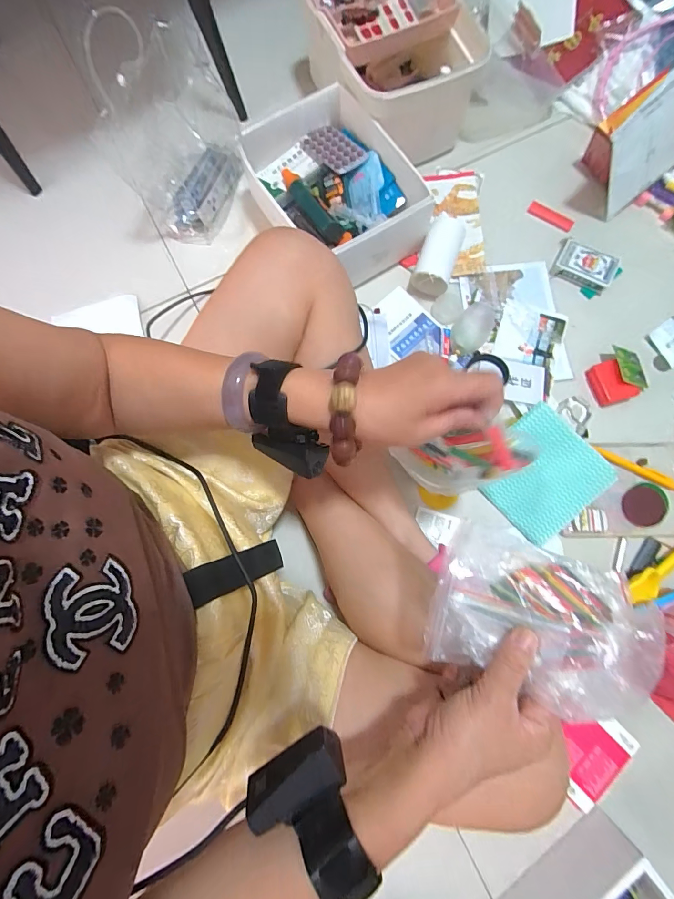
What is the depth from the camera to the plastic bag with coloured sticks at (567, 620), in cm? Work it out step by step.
Opposite edges: (438, 580), (659, 678)
True size across the view ≈ 18.0 cm
Size in pixels = √((659 − 438)² + (678 − 580)²) = 242 px
Focal length ≈ 370 px
Depth = focal length × true size ÷ size in pixels = 370 × 18.0 ÷ 242 = 27.5 cm
